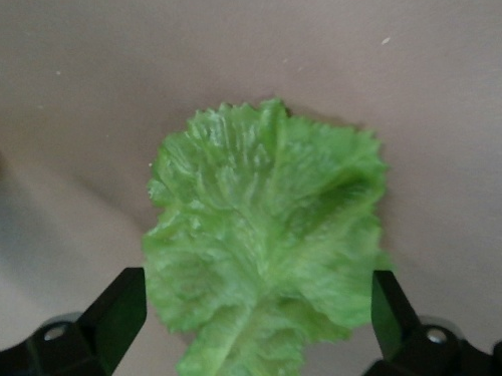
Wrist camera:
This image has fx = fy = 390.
Work out how far the lettuce leaf at pixel [263, 253] is from the camera's viewpoint. Use inches. Round it. Answer in JSON. -> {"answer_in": 7}
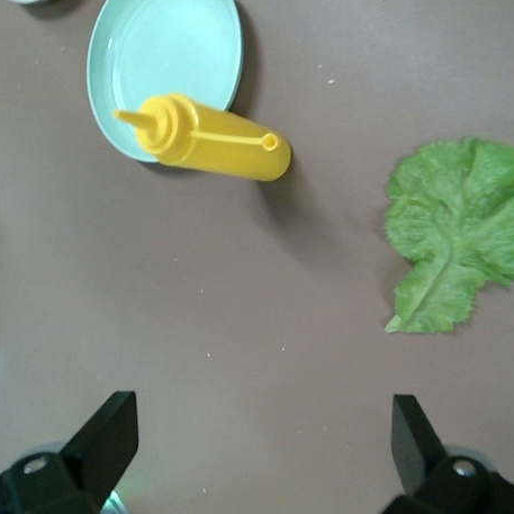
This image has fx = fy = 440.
Work out how far the crinkled green lettuce leaf at pixel [463, 221] is from the camera's viewpoint. Use inches. Round it. Answer in JSON. -> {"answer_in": 13}
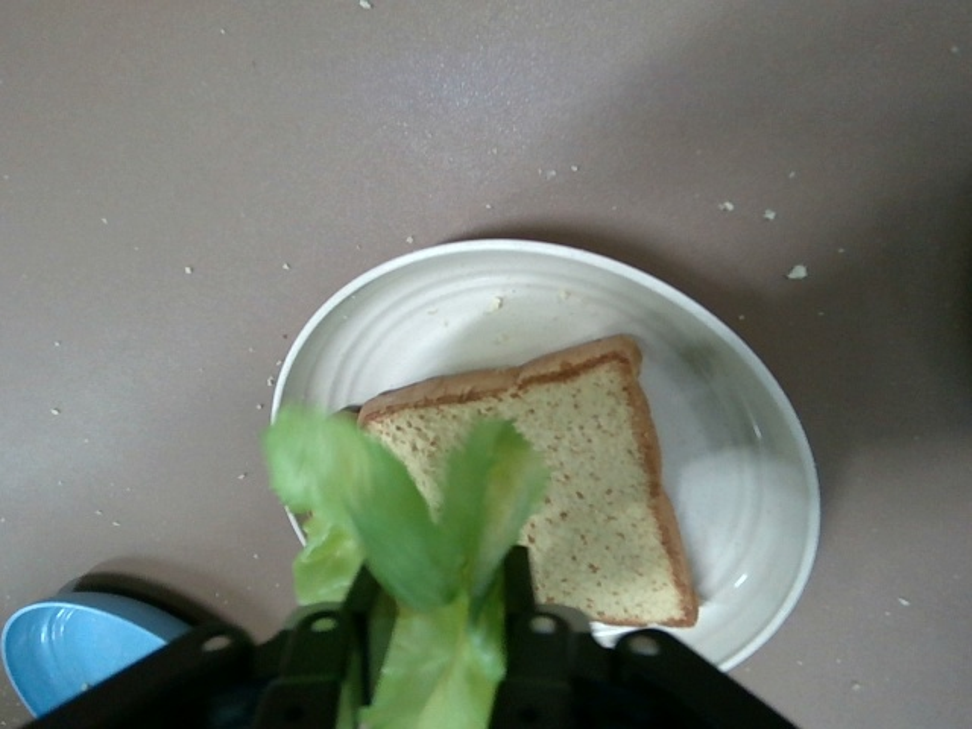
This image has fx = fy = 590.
Work out how far the toast at pixel [602, 539] is from the camera's viewpoint. Use inches. Round it. Answer in JSON. -> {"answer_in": 8}
